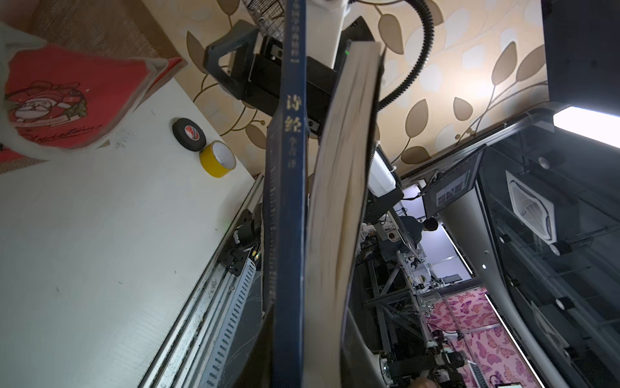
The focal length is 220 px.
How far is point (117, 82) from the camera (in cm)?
27.0
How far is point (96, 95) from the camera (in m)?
0.279
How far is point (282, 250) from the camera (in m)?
0.067
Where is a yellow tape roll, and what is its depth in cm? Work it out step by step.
Pixel: (218, 160)
Edges: (204, 169), (230, 150)
Span in pixels = sqrt((230 - 204)^2 + (169 - 150)^2) = 32 px
Actual span: about 9.0 cm
Distance = focal length * actual span / span in pixels = 220 * 9.0 / 32 = 61.9 cm
